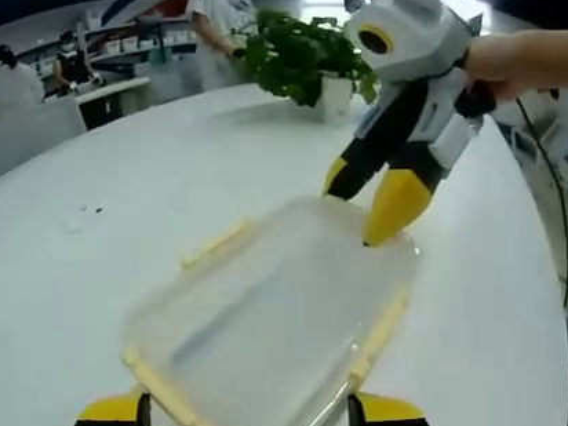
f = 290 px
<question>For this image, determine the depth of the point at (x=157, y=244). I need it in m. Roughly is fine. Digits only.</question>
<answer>0.28</answer>
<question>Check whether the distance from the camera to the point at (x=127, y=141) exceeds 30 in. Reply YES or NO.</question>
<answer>NO.</answer>
